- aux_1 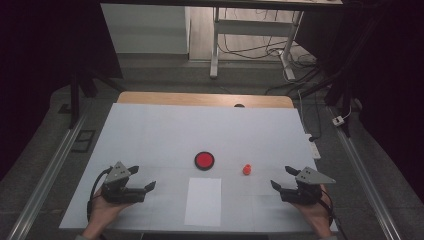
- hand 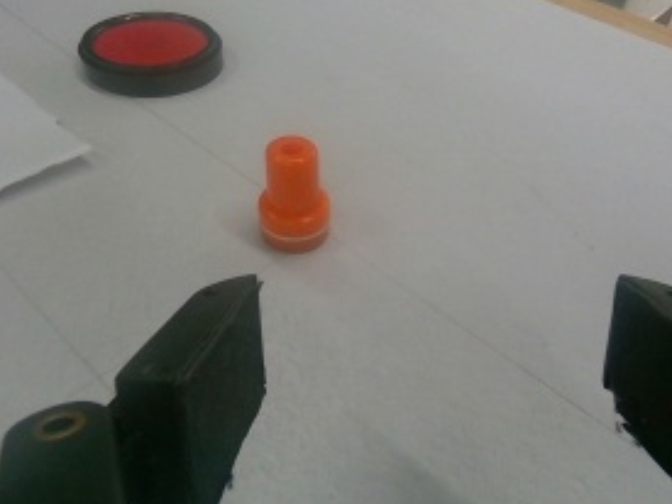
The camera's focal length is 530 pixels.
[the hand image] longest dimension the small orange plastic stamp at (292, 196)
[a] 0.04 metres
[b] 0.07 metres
a
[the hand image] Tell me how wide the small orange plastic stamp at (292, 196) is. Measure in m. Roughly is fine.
0.02 metres
